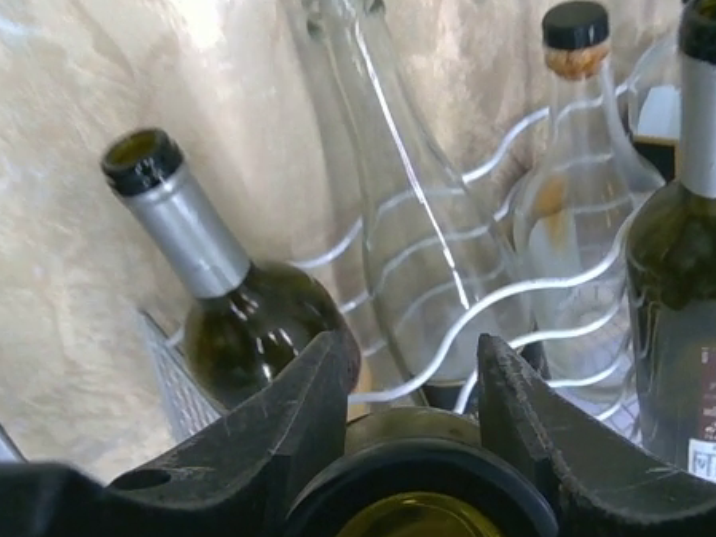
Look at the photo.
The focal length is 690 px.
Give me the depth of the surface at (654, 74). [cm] Roughly 36.6 centimetres.
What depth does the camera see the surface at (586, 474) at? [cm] The depth is 7.7 centimetres.
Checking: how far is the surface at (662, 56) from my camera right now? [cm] The depth is 36.3 centimetres.
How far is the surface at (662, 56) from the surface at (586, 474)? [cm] Approximately 34.8 centimetres.
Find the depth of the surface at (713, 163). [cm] Its depth is about 23.2 centimetres.
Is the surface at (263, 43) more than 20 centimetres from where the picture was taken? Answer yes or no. yes
